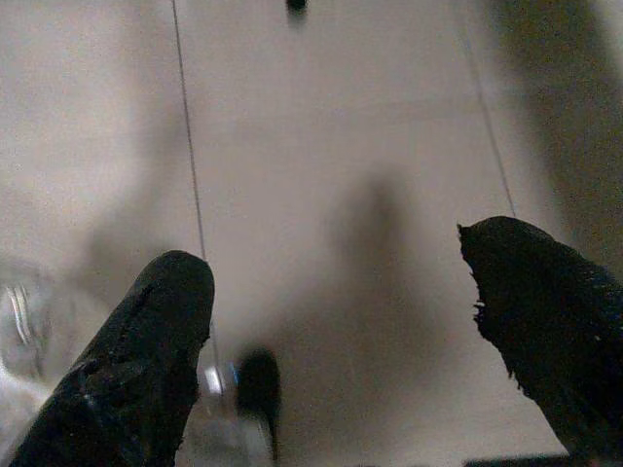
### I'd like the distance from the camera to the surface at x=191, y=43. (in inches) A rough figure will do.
I'd say 26 inches.

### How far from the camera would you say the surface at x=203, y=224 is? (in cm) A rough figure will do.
It's 62 centimetres away.

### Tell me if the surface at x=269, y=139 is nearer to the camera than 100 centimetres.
Yes.

